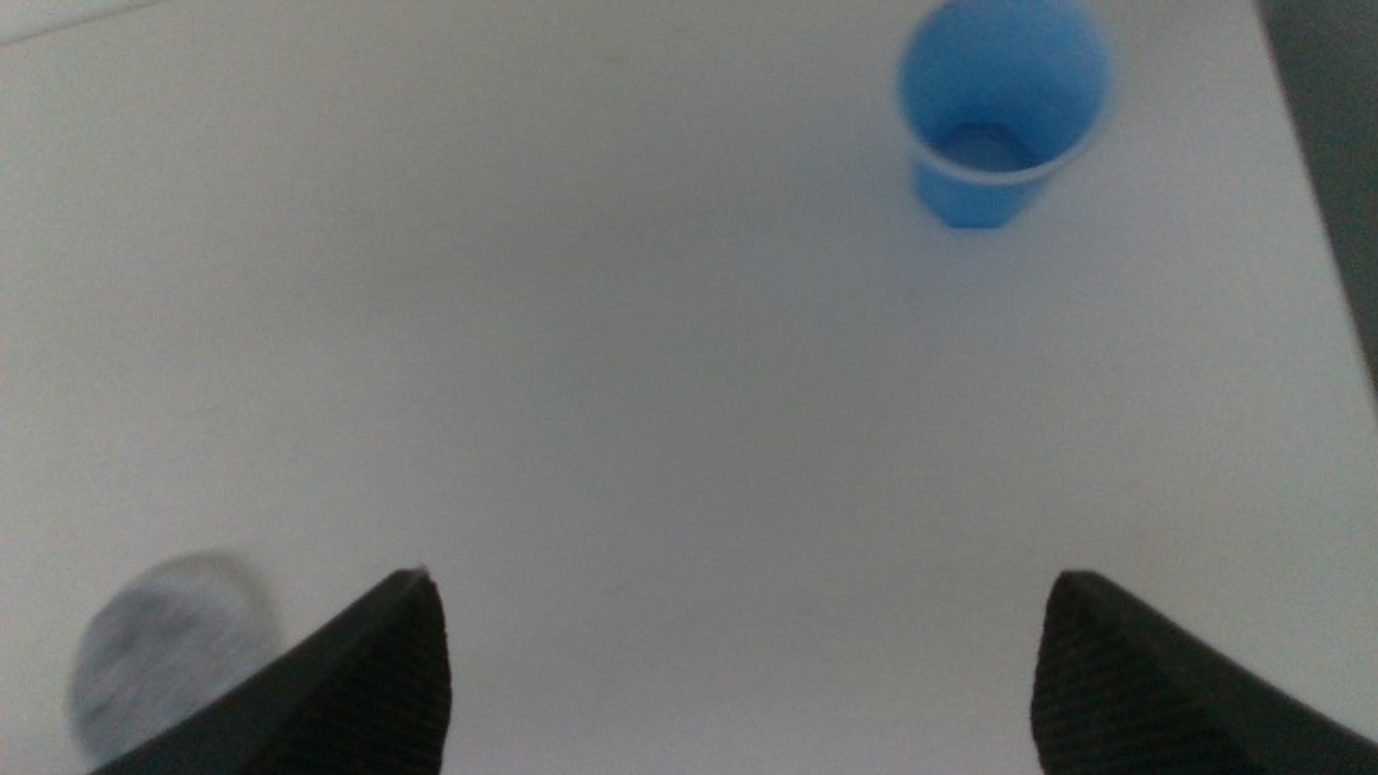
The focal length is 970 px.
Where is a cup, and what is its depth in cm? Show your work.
Pixel: (1006, 67)
Edge pixels: (905, 114), (1105, 114)
Apparent size = 1105 − 905 = 200 px
Actual size ≈ 6.7 cm
Depth = focal length × actual size / apparent size = 970 × 6.7 / 200 = 32.5 cm
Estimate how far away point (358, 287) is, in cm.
43.3
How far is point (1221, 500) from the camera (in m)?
0.346
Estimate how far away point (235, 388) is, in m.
0.434
